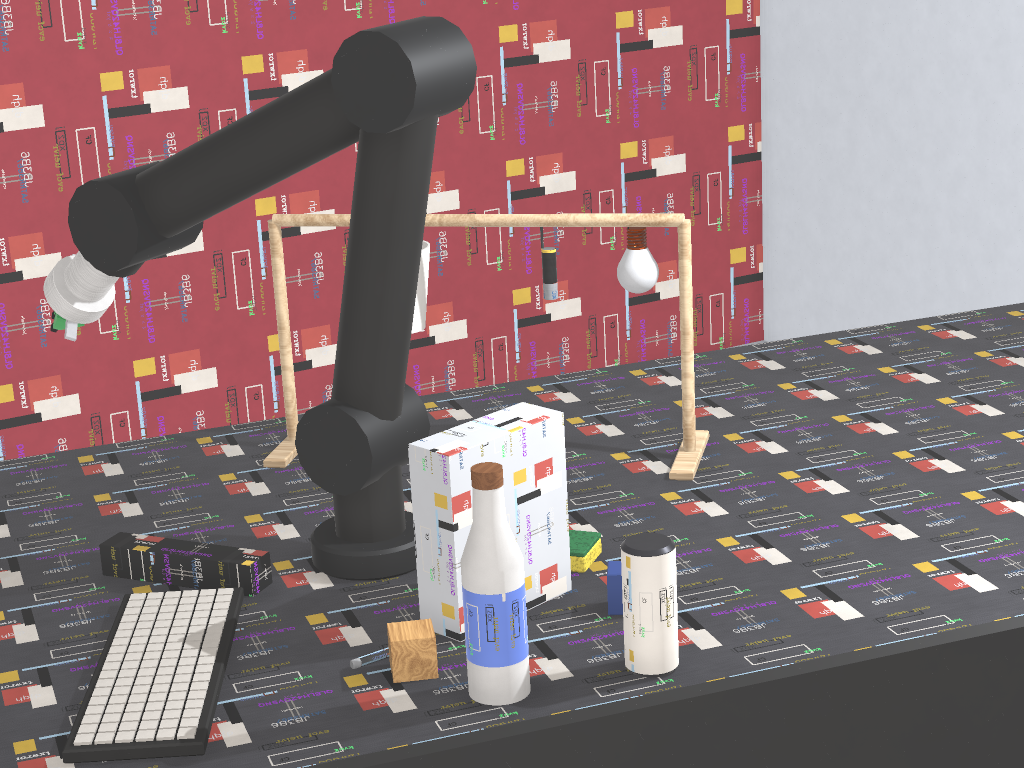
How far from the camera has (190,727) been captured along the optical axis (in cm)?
179.1

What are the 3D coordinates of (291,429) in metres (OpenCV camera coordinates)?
(-0.294, 0.061, 2.564)

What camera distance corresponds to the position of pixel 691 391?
7.958 ft

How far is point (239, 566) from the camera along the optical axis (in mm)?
2106

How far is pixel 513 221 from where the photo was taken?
2.407 m

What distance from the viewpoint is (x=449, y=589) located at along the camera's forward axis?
6.442 feet

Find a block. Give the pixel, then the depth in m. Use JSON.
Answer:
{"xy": [412, 650], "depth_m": 1.885}

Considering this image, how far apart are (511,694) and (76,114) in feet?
11.259

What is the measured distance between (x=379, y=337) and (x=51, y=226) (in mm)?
3106

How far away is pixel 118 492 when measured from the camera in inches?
96.47

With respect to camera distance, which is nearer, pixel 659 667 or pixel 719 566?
pixel 659 667

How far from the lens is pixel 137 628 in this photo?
200.7 centimetres

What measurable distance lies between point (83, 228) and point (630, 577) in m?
0.771

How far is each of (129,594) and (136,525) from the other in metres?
0.246

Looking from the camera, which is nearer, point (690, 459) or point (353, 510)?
point (353, 510)

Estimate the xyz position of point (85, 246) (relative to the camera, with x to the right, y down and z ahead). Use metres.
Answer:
(-0.484, -0.156, 2.179)

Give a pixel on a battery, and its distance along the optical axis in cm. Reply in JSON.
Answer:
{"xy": [549, 273], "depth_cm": 241.5}

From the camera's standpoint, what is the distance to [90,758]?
1.766 m

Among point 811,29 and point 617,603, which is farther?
point 811,29
